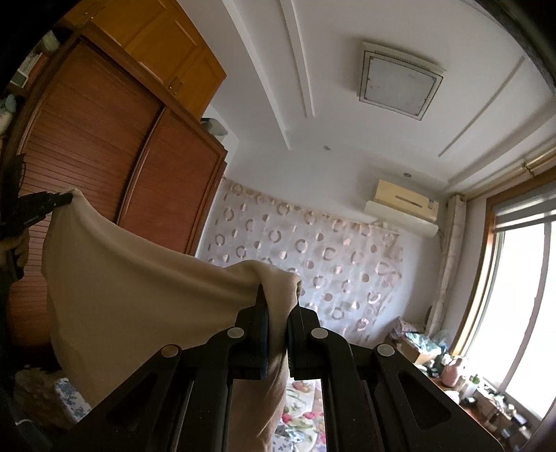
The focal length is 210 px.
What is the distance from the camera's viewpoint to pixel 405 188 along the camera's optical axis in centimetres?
199.3

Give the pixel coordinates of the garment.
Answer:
(139,285)

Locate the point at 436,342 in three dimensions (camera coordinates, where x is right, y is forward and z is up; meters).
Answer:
(1.459, 1.392, -0.942)

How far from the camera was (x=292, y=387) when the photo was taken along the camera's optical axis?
1.121m

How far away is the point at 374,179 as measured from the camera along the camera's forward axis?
7.262 feet

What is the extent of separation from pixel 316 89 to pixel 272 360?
176.6 centimetres

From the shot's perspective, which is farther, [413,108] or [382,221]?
[382,221]

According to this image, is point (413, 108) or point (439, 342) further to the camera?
point (439, 342)

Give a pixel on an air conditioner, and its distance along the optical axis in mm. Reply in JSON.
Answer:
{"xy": [403, 209], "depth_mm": 1975}

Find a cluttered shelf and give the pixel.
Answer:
(452,376)

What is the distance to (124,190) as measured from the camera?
33.37 inches

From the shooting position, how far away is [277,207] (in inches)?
94.15

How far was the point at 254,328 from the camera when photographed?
0.279 ft

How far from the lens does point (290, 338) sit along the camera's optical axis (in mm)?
84

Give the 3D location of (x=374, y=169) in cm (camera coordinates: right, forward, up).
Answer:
(113.2, 222.6, 80.0)

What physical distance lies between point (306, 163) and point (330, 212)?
64.4 centimetres

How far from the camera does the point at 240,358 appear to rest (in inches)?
2.84

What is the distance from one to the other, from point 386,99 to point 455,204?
1468 millimetres

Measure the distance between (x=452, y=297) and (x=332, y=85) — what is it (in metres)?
2.149

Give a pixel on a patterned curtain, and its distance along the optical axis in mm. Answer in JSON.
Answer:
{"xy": [330, 264], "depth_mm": 2215}

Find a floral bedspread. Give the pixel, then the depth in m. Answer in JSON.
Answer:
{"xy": [302, 414], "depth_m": 0.875}

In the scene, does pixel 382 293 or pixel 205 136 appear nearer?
pixel 205 136
